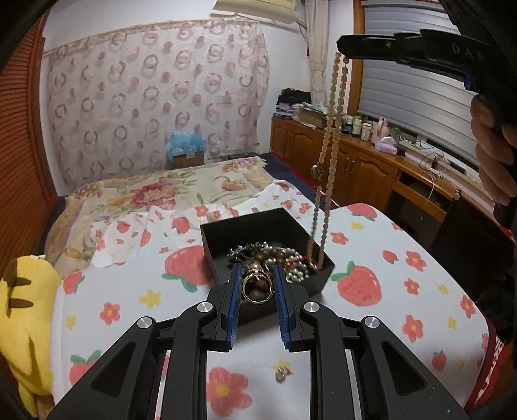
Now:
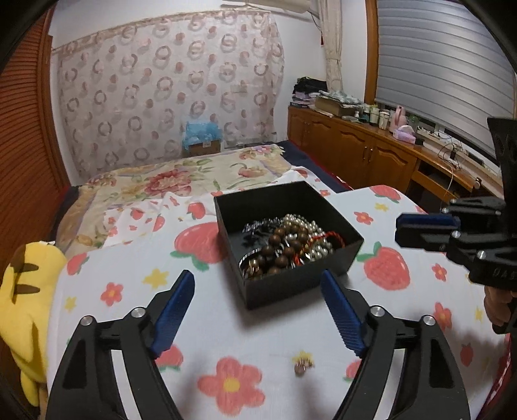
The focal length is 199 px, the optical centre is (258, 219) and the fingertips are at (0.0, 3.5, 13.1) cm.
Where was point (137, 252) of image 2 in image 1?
[130, 273]
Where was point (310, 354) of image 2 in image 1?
[288, 363]
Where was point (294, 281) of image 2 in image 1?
[272, 301]
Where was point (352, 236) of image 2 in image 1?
[324, 262]
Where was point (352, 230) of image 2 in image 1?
[325, 256]
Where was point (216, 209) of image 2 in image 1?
[202, 234]
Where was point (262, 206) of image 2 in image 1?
[244, 230]
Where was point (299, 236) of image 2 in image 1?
[277, 261]
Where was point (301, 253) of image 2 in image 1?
[279, 276]
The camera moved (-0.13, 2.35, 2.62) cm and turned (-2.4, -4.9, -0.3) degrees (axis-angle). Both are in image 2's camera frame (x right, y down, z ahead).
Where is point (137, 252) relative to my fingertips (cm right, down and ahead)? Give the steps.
Same point in image 1: (130, 273)
Lens distortion: too large to triangulate
Estimated depth ≈ 23.6 cm
Right of the camera ≈ -16.7 cm
Down from the camera ≈ 4.5 cm
From the fingertips = (right, down, depth) - fingertips = (-16.7, 4.5, 23.6) - (0.0, 3.5, 13.1) = (-16.7, 1.0, 10.5) cm
Would closing now pinch that exact spot? no
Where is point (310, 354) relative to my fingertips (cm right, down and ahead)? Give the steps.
Same point in image 1: (288, 363)
Lens distortion: too large to triangulate
Estimated depth ≈ 14.7 cm
Right of the camera ≈ 4.8 cm
Down from the camera ≈ 12.3 cm
From the fingertips = (right, down, depth) - fingertips = (4.8, 12.3, 14.7) - (0.0, 3.5, 13.1) = (4.8, 8.8, 1.6) cm
Would closing now pinch that exact spot? no
